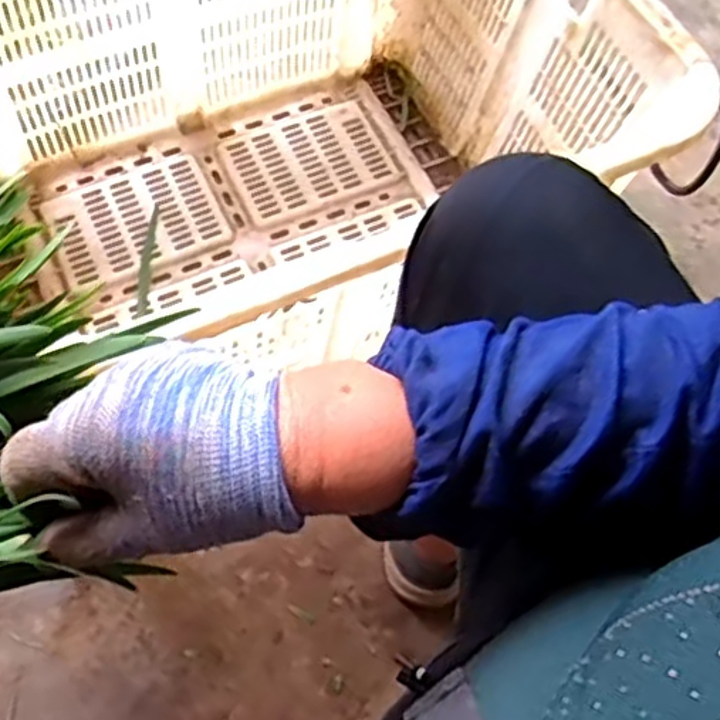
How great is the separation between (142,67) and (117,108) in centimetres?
6.5

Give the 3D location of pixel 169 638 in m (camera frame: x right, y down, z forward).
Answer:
(-0.185, 0.267, 0.829)

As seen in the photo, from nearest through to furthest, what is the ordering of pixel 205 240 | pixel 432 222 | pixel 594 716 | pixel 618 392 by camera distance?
pixel 594 716, pixel 618 392, pixel 432 222, pixel 205 240

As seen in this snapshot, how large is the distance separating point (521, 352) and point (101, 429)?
18.2cm

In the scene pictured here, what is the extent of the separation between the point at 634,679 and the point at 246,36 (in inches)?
35.69

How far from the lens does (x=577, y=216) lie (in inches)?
19.28

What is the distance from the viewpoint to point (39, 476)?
33.6cm

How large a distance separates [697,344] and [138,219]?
758 mm

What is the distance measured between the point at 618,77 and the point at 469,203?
39.9 centimetres

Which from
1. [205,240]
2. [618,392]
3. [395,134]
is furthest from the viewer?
[395,134]

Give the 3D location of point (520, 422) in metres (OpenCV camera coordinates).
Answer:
(0.065, 0.025, 0.358)

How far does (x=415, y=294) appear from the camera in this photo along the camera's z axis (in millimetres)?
534

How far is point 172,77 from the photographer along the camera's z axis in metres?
0.995

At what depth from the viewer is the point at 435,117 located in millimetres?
1098

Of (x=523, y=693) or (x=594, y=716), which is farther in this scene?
(x=523, y=693)

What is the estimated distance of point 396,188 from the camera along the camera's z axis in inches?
41.61

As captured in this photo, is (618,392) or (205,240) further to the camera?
(205,240)

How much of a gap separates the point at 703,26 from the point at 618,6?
619 mm

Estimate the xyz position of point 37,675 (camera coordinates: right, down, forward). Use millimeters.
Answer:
(-304, 294, 799)

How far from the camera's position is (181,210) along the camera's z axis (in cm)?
100.1

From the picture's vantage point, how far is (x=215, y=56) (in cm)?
100.2

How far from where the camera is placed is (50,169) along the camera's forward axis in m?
1.001

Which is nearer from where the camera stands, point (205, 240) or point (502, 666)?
point (502, 666)
